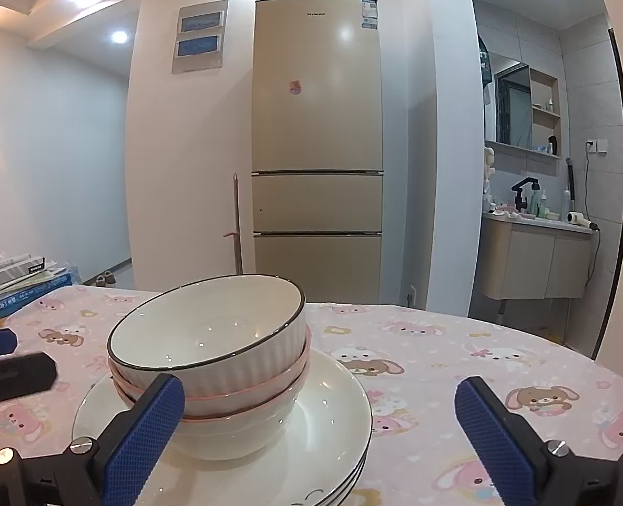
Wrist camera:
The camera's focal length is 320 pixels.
[request] Please compute the straight-line distance between the point at (x=157, y=189) and the stacked plates @ (x=266, y=500).
[reply] 187.7 centimeters
[request] How far does the camera sit from the point at (x=441, y=331)?
[reply] 40.8 centimeters
[request] farther from camera: the point at (x=292, y=230) or the point at (x=183, y=456)?
[reply] the point at (x=292, y=230)
